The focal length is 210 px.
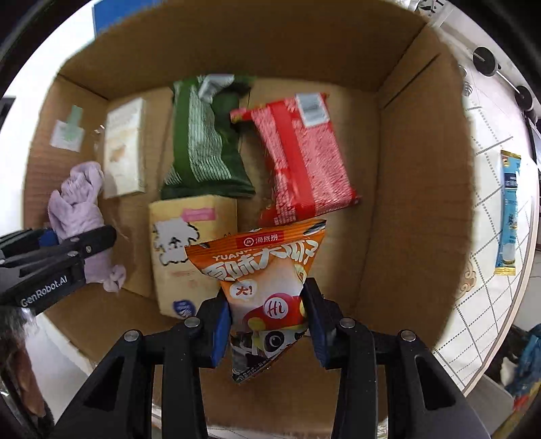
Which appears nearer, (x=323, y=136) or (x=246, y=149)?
(x=323, y=136)

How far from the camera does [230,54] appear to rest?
0.414 ft

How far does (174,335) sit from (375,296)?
136mm

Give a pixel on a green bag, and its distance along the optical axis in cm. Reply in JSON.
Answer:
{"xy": [203, 142], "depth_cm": 13.2}

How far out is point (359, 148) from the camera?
0.158 m

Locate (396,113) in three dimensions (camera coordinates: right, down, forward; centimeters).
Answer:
(9.8, -8.9, 12.0)

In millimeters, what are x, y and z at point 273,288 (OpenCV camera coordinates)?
(2, 28, 94)

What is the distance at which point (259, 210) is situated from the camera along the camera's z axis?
0.569ft

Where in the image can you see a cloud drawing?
(183, 250)

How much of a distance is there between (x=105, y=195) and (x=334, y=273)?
0.247 metres

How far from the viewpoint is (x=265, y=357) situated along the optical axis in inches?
3.70

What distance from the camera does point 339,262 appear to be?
0.171 metres

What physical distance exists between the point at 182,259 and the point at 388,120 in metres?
0.196

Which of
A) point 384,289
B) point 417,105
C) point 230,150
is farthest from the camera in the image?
point 230,150

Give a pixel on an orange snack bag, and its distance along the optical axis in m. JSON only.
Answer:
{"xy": [267, 270], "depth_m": 0.097}

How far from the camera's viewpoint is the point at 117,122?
16.2 centimetres

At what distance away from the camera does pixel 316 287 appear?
0.330 ft

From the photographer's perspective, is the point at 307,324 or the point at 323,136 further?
the point at 323,136

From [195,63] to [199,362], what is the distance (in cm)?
21.6

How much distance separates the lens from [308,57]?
0.122m

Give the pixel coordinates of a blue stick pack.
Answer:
(509, 209)

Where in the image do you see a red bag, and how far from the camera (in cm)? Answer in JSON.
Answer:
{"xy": [304, 159], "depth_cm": 13.5}
